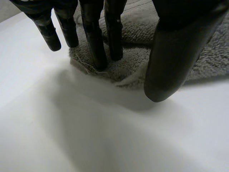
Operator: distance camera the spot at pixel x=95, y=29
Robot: 14.3 centimeters.
